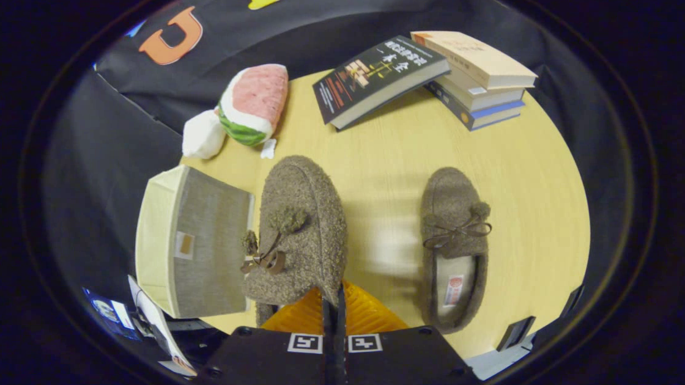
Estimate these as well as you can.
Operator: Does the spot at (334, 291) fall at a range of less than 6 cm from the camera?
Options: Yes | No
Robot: No
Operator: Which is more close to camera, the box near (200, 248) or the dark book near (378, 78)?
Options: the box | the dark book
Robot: the box
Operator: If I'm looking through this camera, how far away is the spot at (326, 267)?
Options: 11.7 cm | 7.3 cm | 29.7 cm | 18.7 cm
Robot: 11.7 cm
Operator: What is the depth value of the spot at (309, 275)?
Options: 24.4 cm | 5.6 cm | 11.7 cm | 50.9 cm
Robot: 11.7 cm
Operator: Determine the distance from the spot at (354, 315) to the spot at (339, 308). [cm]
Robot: 1.2 cm
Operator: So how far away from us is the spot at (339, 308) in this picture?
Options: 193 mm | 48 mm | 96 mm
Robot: 96 mm
